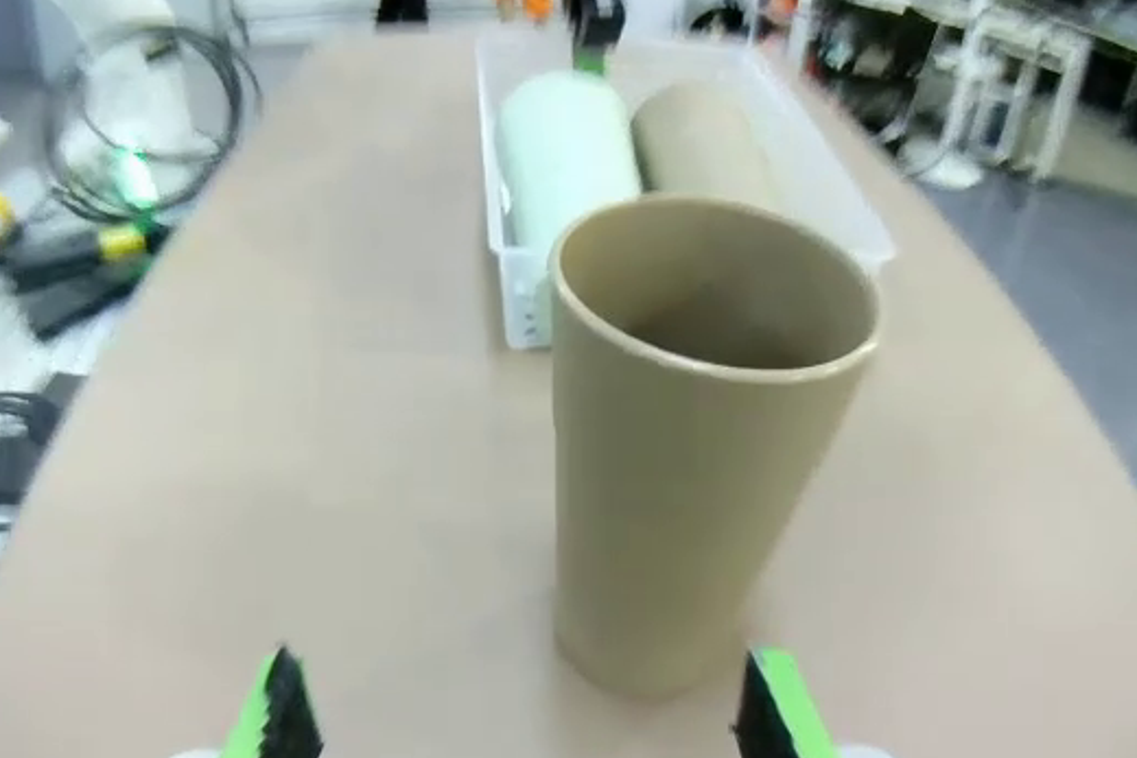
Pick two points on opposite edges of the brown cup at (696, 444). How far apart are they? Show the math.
True size: about 7.3 cm
Edges: (556, 446), (827, 443)
Apparent size = sqrt((827 - 556)^2 + (446 - 443)^2) = 271 px
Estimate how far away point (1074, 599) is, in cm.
30.3
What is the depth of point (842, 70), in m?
2.55
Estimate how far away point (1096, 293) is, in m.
2.19
